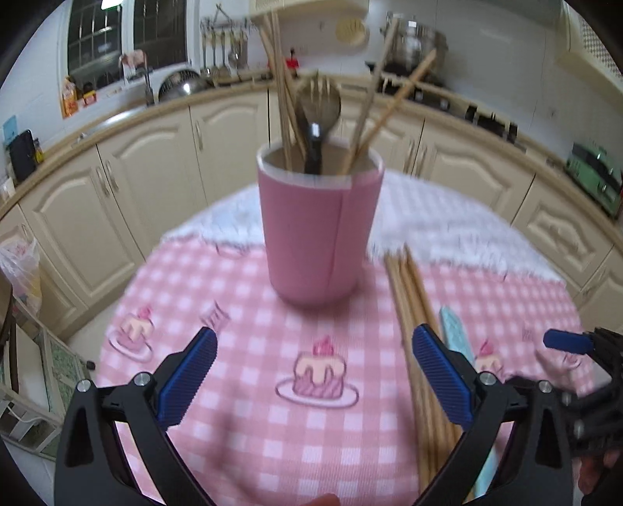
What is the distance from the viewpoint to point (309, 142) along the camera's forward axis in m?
0.155

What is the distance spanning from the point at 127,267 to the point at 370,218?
1.212 m

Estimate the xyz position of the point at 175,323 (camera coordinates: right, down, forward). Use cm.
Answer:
(-11.3, 5.2, 16.9)

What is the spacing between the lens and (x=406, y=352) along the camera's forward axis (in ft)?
0.532

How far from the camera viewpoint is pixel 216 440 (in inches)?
4.39

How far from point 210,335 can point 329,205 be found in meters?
0.089

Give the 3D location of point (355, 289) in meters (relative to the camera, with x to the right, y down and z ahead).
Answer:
(0.036, 0.025, 0.205)

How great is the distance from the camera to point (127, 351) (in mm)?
143

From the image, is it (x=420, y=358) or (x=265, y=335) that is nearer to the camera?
(x=420, y=358)

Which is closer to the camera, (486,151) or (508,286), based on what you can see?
(508,286)

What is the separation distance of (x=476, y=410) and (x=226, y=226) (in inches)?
10.44

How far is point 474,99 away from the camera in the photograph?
0.806 metres

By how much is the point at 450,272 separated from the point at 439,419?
15.2cm

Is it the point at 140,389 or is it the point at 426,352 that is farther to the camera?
the point at 426,352

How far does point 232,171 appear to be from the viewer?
3.723ft

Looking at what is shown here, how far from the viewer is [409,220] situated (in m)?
0.276

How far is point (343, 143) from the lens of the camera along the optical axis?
6.45 inches

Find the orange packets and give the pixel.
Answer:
(69, 102)
